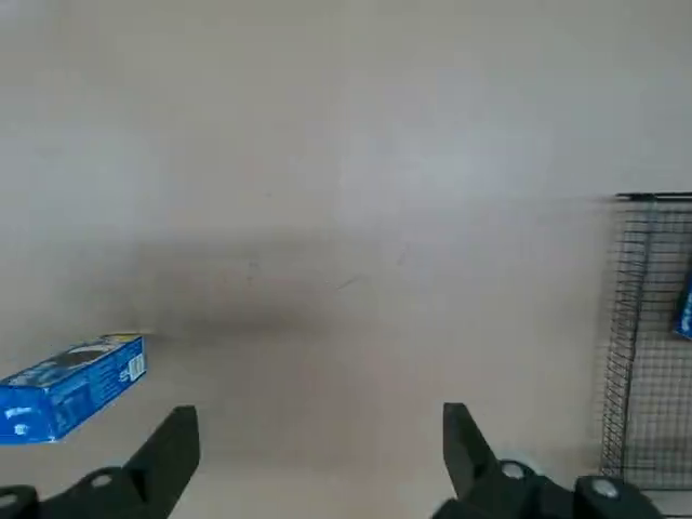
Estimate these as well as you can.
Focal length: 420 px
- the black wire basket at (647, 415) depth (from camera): 0.554 m
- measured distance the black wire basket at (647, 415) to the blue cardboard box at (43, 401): 0.704 m
